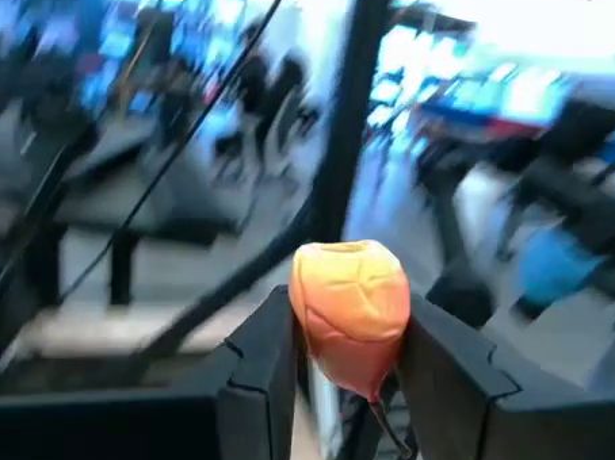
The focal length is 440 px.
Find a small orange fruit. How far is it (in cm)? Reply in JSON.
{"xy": [351, 311], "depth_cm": 8.6}
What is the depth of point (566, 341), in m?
2.468
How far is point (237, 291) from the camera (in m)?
0.500
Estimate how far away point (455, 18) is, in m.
3.307
